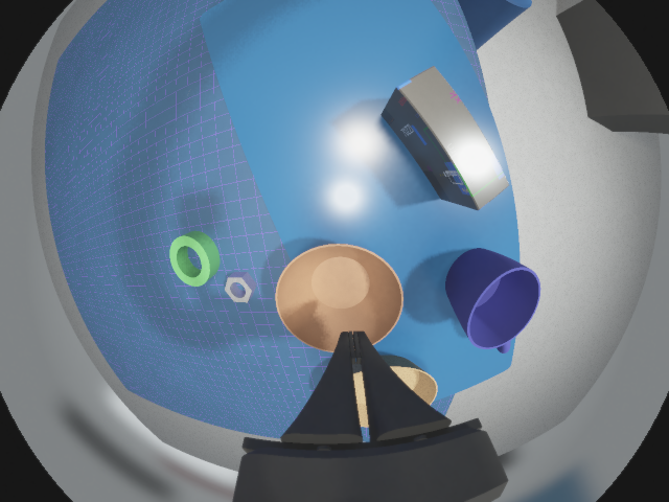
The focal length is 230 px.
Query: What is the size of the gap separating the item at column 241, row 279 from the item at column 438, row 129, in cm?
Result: 17.6 cm.
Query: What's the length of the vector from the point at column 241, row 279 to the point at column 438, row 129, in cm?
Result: 18.8 cm.
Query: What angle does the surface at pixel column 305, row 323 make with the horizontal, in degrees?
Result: 61°.
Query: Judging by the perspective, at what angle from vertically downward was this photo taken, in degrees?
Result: 19°.
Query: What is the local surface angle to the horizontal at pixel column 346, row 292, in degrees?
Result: 0°.
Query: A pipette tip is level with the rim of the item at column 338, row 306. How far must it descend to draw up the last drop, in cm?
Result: 3.5 cm.
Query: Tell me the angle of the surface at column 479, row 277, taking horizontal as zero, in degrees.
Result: 87°.
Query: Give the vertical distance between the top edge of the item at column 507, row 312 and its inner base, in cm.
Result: 5.4 cm.
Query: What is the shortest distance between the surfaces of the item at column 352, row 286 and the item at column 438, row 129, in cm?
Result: 6.4 cm.
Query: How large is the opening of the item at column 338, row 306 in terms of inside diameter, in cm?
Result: 9.2 cm.
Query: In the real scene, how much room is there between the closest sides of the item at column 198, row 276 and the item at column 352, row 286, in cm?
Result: 7.4 cm.
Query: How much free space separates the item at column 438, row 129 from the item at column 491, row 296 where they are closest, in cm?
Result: 5.0 cm.
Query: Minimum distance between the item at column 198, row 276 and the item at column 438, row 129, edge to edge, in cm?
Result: 18.4 cm.
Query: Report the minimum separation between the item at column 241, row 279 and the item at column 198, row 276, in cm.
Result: 1.7 cm.
